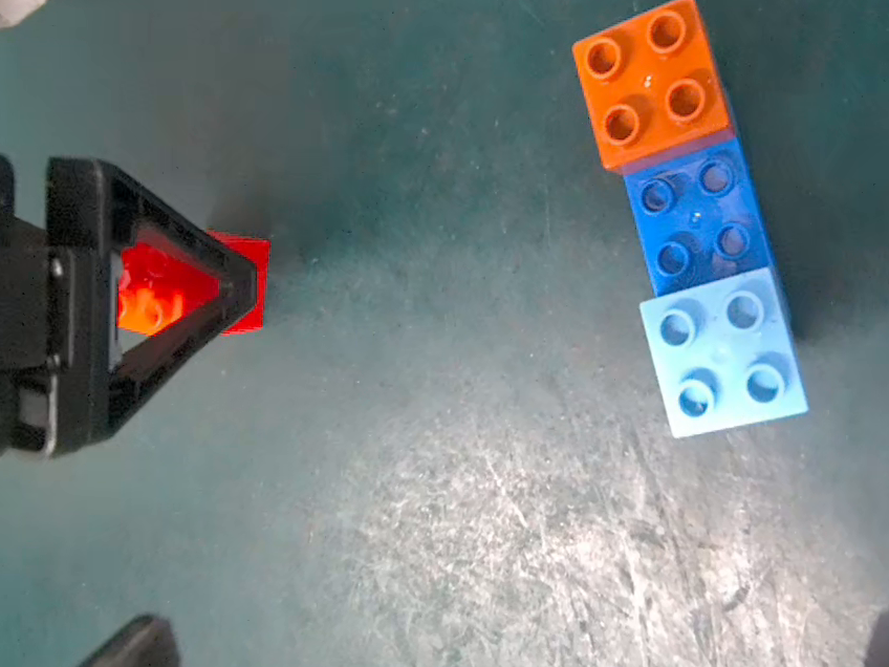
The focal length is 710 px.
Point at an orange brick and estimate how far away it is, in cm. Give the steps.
Position in the image: (653, 94)
Opposite edges: (630, 19), (671, 154)
Size in the image = √((671 − 630)² + (154 − 19)²) = 141 px
Physical size ≈ 3.3 cm
Distance from the camera = focal length × physical size ÷ size in the image = 710 × 3.3 ÷ 141 = 16.6 cm
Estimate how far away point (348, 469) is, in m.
0.255
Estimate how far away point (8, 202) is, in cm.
16.4
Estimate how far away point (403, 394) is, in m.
0.246
